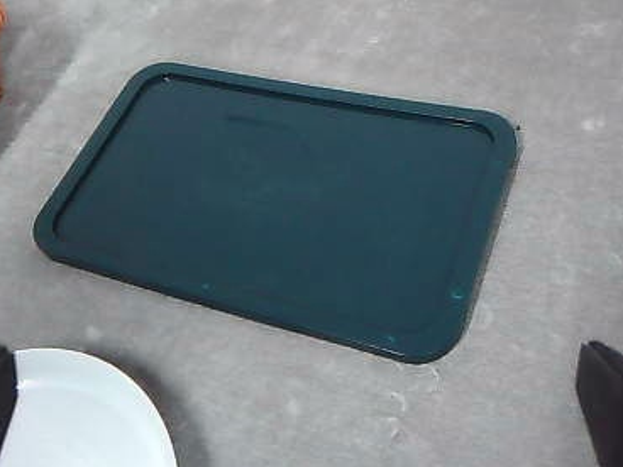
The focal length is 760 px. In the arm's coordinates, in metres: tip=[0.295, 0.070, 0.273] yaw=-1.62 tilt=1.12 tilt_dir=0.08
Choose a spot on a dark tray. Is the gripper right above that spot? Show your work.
Dark tray: at (329, 214)
Spot straight below the gripper: below the image
Error right in the image ≈ -0.035 m
Error up in the image ≈ 0.218 m
Image right, in the arm's axes = (cos(yaw), sin(yaw)) = (cos(-1.62), sin(-1.62)) = (-0.049, -0.999)
Image up, in the arm's axes = (-sin(yaw), cos(yaw)) = (0.999, -0.049)
Move = error right * image right + error up * image up = -0.035 * (-0.049, -0.999) + 0.218 * (0.999, -0.049) = (0.219, 0.024) m
New position = tip + move = (0.295, 0.070) + (0.219, 0.024) = (0.514, 0.094) m
Length of the move = sqrt(0.219^2 + 0.024^2) = 0.220 m
Lined up (within 0.02 m)? 0.220 >= 0.02, so no
